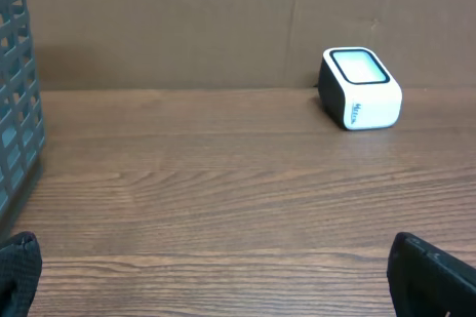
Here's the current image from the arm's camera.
[INFO] the white barcode scanner offset left or right: right by 0.212 metres
[INFO] range to the white barcode scanner: 0.460 metres
